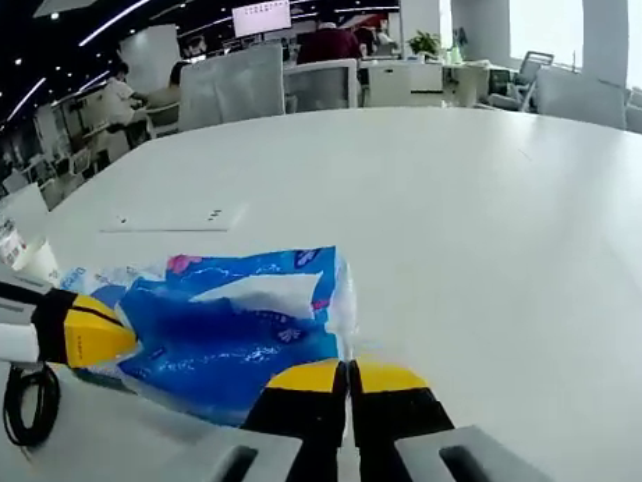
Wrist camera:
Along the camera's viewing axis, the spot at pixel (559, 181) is 36.2 centimetres out.
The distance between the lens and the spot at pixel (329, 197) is 39.6 centimetres.
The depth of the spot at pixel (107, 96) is 249.0 centimetres.
